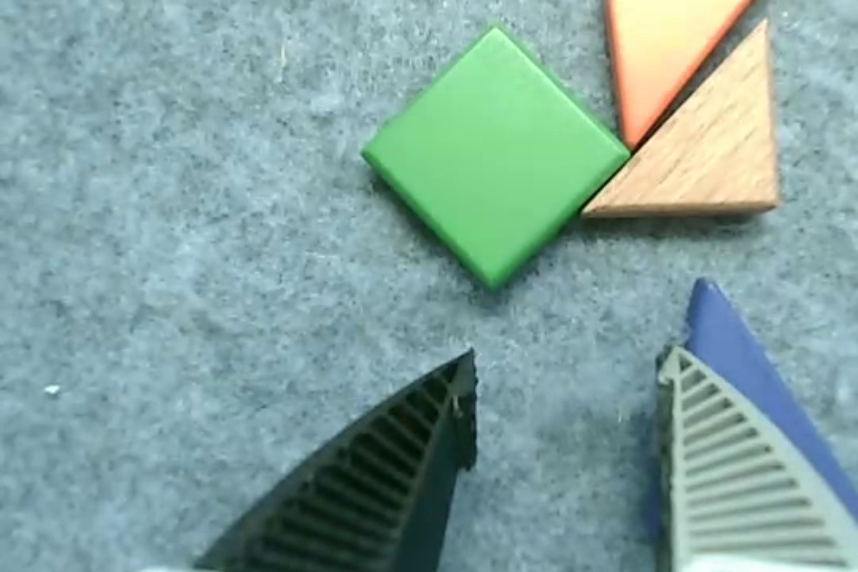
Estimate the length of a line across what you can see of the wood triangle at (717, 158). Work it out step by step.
Actual size ≈ 2.4 cm
Endpoints: (672, 115), (770, 209)
Apparent size = √((770 − 672)² + (209 − 115)²) = 136 px
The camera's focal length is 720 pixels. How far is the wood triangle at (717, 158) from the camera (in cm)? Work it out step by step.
Depth = focal length × actual size / apparent size = 720 × 2.4 / 136 = 12.7 cm
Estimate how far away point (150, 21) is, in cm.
14.2
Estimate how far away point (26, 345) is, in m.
0.138
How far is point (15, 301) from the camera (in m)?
0.139
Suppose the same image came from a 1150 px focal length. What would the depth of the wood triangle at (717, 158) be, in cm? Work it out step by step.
Depth = focal length × actual size / apparent size = 1150 × 2.4 / 136 = 20.3 cm
